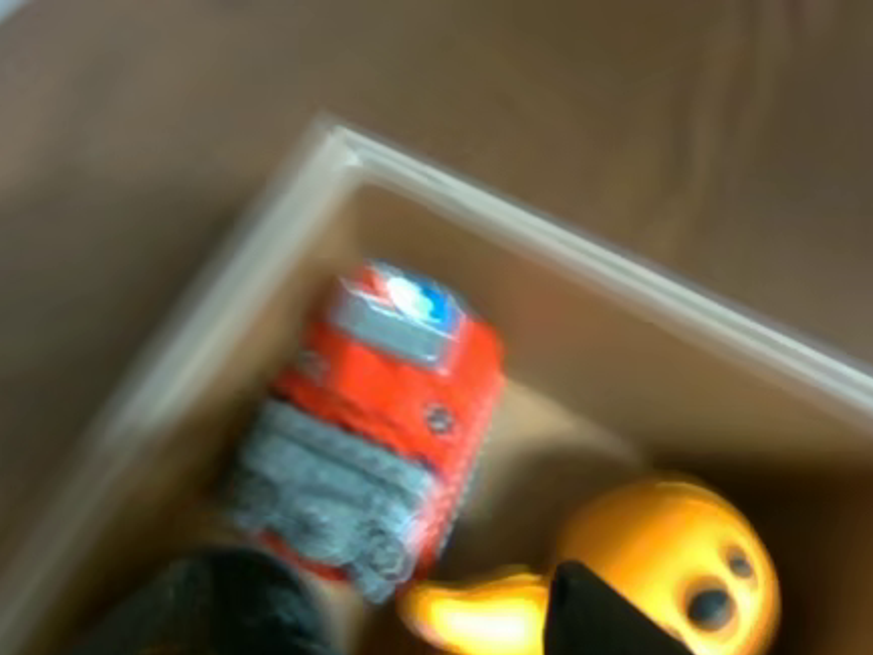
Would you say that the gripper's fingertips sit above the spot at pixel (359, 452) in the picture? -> No.
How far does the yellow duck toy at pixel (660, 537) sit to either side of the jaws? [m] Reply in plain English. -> Estimate: 0.087 m right.
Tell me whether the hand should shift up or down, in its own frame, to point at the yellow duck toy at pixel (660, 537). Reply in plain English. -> Go down.
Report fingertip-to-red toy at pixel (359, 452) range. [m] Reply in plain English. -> Estimated at 0.100 m.
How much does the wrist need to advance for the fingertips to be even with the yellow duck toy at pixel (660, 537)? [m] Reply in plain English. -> Approx. 0.079 m.
